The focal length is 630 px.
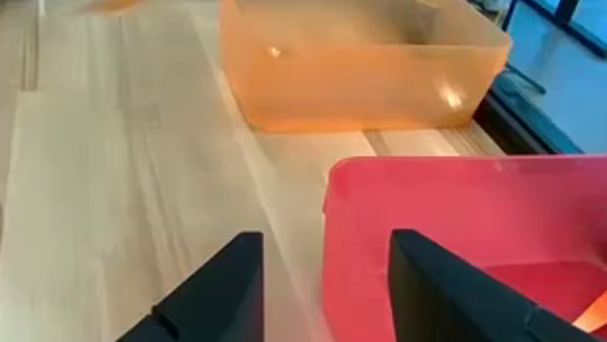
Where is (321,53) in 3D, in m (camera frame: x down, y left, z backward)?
(-0.072, -0.010, -0.386)

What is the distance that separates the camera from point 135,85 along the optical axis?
0.431 metres

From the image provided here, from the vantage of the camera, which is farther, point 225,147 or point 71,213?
point 225,147

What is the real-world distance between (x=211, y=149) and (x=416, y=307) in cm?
31.0

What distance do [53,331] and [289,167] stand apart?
0.174m

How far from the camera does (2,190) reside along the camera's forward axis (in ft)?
1.062

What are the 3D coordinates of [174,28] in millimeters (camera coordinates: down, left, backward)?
(-118, 107, -514)

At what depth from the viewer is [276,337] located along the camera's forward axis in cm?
28.6

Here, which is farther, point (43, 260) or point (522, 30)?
point (522, 30)

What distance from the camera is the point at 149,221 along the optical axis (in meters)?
0.328

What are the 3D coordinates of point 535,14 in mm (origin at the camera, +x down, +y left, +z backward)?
(-794, -1175, -3228)

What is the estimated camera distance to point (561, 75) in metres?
2.690

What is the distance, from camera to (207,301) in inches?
2.98

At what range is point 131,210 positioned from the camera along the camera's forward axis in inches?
13.08

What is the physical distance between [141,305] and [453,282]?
0.226 meters

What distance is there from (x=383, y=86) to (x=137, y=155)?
6.44 inches

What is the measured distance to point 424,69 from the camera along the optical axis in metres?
0.414

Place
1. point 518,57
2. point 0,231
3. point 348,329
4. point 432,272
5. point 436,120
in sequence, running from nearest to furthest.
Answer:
1. point 432,272
2. point 348,329
3. point 0,231
4. point 436,120
5. point 518,57

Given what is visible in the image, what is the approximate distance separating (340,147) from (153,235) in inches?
5.84

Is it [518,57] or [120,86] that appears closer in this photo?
[120,86]

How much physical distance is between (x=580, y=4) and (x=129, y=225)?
366.1 cm

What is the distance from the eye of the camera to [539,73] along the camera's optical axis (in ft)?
8.768

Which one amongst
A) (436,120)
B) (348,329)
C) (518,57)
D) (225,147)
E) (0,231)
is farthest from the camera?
(518,57)
